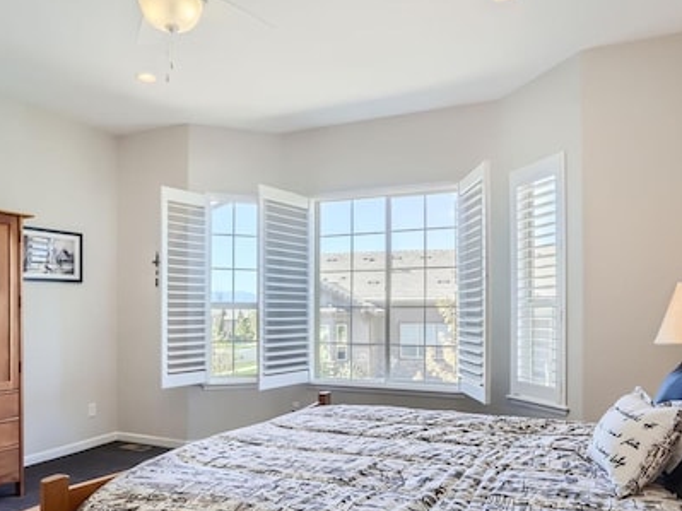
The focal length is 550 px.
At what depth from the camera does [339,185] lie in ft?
16.1

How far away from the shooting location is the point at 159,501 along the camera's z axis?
155cm

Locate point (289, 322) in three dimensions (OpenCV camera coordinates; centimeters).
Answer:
(-44, 58, 471)

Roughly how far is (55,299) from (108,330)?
600 mm

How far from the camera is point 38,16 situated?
311cm

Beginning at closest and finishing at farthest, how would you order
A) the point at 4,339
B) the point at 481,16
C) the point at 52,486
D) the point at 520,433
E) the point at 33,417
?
the point at 52,486, the point at 520,433, the point at 481,16, the point at 4,339, the point at 33,417

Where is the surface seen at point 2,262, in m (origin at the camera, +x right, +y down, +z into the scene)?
(-2.26, 0.05, 3.71)

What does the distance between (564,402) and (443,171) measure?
6.68 ft

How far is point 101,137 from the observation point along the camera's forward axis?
5.11 m

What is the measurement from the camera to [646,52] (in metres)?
3.38

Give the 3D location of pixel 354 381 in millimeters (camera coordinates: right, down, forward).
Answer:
(122, 1112, 4718)

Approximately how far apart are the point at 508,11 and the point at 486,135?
1389mm

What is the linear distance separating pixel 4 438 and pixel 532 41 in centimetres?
422

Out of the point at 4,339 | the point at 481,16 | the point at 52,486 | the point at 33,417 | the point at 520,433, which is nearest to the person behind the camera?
the point at 52,486

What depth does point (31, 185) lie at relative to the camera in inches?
176

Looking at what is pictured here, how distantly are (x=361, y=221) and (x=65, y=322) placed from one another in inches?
105

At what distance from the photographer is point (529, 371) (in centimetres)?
381

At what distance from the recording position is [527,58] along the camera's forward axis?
11.9 ft

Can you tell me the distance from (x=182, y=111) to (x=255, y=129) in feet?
2.23

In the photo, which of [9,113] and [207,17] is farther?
[9,113]

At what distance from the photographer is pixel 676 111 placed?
3.28 m

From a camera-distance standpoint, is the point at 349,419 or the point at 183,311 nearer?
the point at 349,419
